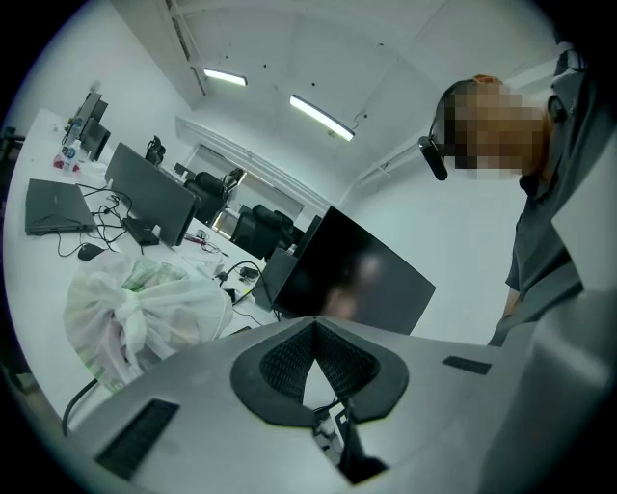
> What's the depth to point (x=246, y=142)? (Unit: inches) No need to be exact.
Around 98 inches.
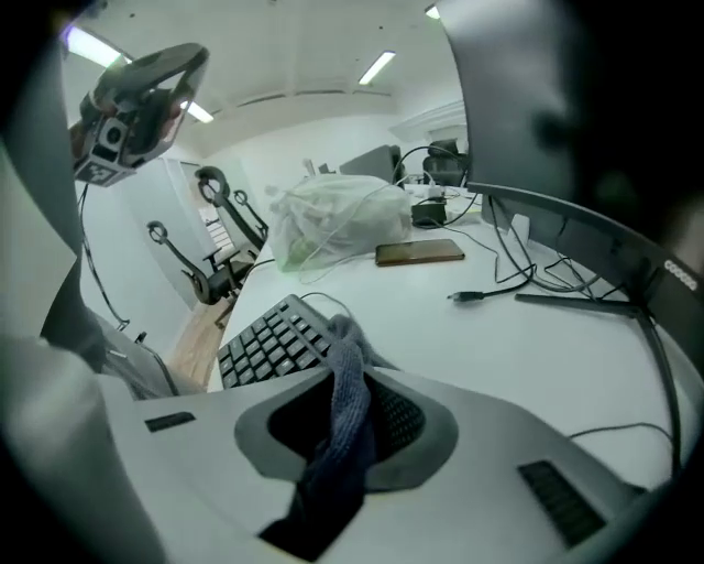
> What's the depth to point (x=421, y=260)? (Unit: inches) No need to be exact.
Around 10 inches.
